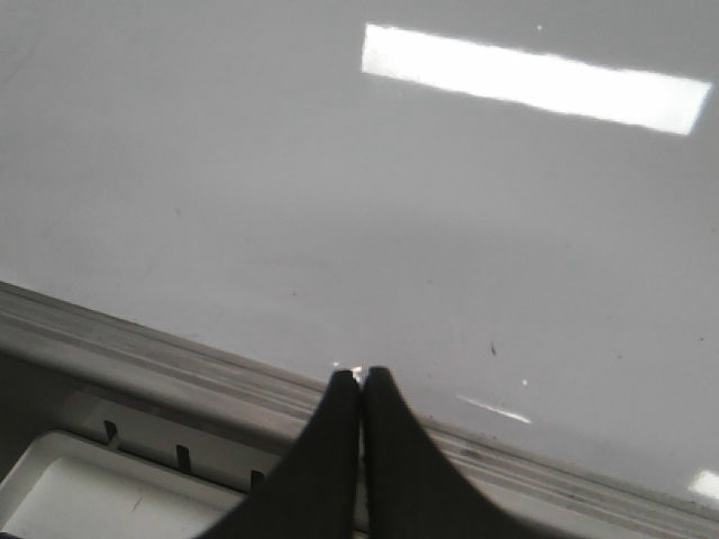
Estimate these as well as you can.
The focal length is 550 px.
When the pale slotted tray at (67,494) and the board at (337,203) are compared by distance to the camera, the closer is the board.
In camera coordinates, point (471,208) has a depth of 18.1 cm.
The distance from the camera to point (75,107) is 19.2 cm.
A straight line from the board at (337,203) to point (75,107) would be 9.8 cm long.
